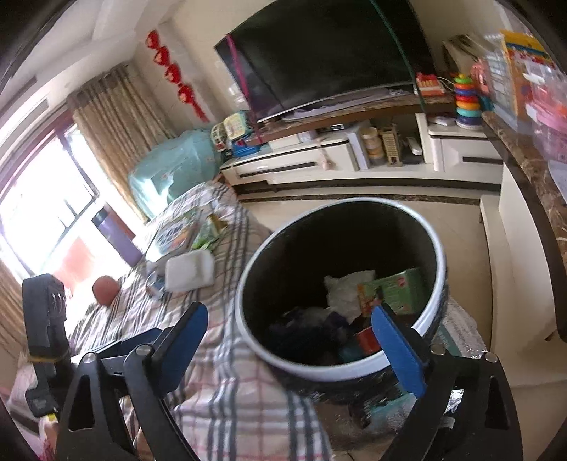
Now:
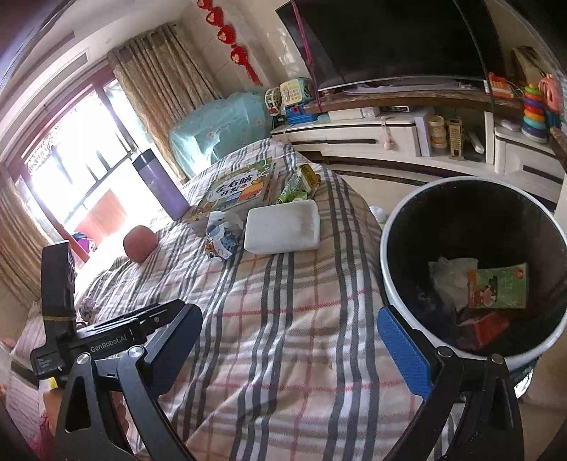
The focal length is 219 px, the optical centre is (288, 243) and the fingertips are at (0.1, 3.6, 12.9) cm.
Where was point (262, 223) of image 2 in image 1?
[174, 270]
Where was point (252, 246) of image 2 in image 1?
[171, 287]
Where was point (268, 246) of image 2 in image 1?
[180, 286]
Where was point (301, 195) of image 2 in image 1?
[208, 241]
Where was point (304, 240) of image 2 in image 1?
[199, 281]
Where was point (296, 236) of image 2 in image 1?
[194, 278]
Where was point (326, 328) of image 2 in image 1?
[212, 342]
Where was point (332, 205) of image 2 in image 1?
[229, 247]
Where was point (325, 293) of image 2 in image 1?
[214, 318]
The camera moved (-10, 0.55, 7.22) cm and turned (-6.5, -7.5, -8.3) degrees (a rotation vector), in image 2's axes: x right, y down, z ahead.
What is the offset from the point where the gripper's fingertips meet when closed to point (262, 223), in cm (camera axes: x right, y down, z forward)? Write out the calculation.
Match in image 1: (174, 270)
Lens distortion: too large to triangulate
Estimated depth ≈ 23.4 cm
Right of the camera = (x - centre x) * depth / focal length = (262 - 288) * 23.4 / 219 = -2.8 cm
Down from the camera = (y - centre y) * depth / focal length = (223 - 243) * 23.4 / 219 = -2.1 cm
From the fingertips = (right, down, depth) - fingertips = (-2.8, -2.1, 23.4) - (0.1, 3.6, 12.9) = (-2.9, -5.7, 10.5) cm
Between the fingers? no
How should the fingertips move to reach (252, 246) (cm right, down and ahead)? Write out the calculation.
Match in image 1: (171, 287)
Lens distortion: too large to triangulate
Estimated depth ≈ 23.5 cm
Right of the camera = (x - centre x) * depth / focal length = (252 - 288) * 23.5 / 219 = -3.9 cm
Down from the camera = (y - centre y) * depth / focal length = (246 - 243) * 23.5 / 219 = 0.3 cm
From the fingertips = (right, down, depth) - fingertips = (-3.9, 0.3, 23.5) - (0.1, 3.6, 12.9) = (-4.0, -3.3, 10.6) cm
Between the fingers? no
